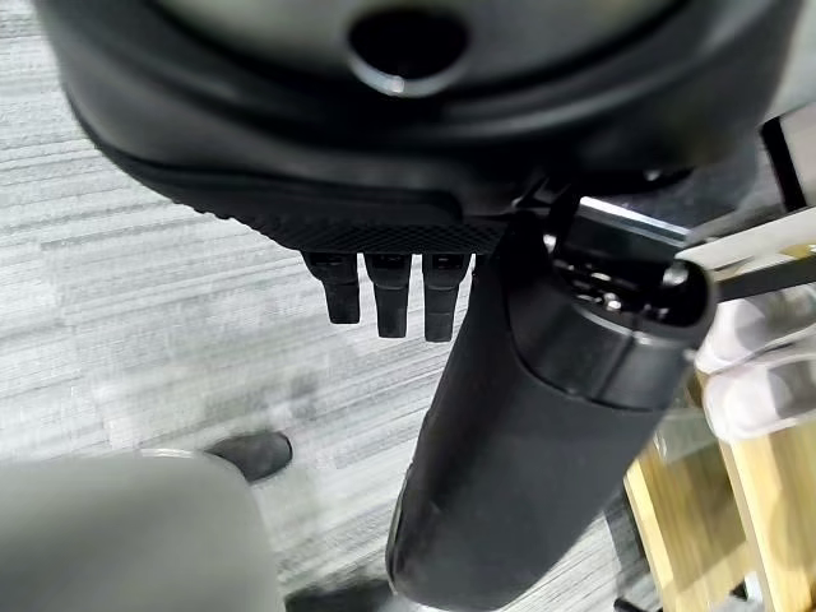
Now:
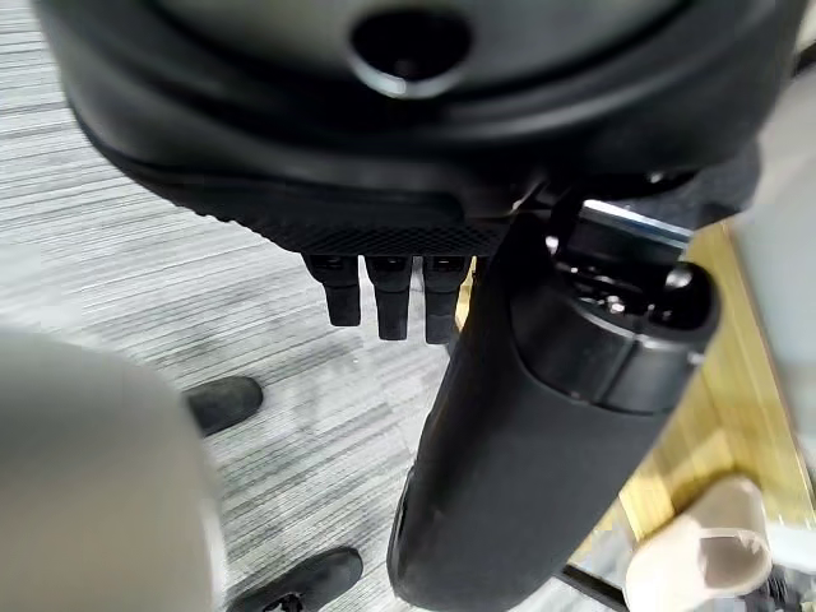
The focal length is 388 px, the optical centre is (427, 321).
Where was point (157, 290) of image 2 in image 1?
[353, 348]
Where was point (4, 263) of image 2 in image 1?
[244, 321]
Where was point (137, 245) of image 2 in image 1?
hidden
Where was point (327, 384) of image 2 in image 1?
hidden
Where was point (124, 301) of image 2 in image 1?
[329, 357]
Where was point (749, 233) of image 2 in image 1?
out of view
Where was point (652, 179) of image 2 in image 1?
on the gripper
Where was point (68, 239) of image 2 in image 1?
[292, 302]
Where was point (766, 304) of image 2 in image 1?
out of view
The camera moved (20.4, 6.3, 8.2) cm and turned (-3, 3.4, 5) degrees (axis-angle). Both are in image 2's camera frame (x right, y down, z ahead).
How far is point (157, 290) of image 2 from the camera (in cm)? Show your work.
In image 1: (353, 348)
Lens distortion: small
With the camera's turn undone = (353, 348) rotated by (3, -3.4, -5) degrees = (331, 335)
Parallax in x = 331 - 157 = 174 px
Pixels from centre = 331 - 427 = -96 px
Depth = (focal length * move right - pixels from centre * move ahead) / parallax = (388 * 20.4 - (-96) * 8.2) / 174 = (7915.2 - (-787.2)) / 174 = 8702.4 / 174 = 50.0 cm
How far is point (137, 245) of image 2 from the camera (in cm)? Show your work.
In image 1: hidden, so can't triangulate
Depth ~ 49.8 cm
